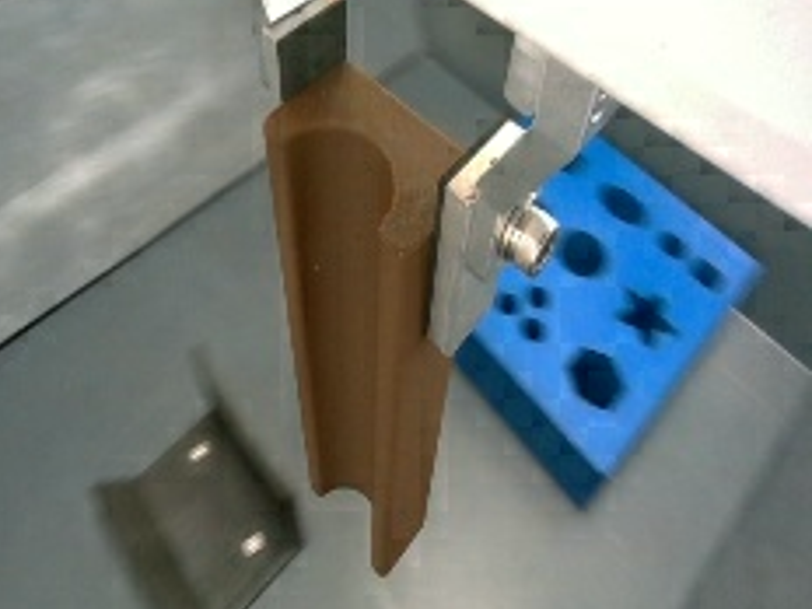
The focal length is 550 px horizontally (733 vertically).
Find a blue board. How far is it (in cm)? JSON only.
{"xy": [575, 358], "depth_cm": 43.6}
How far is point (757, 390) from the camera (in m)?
0.470
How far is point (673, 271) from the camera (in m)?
0.464
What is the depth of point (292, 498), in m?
0.362
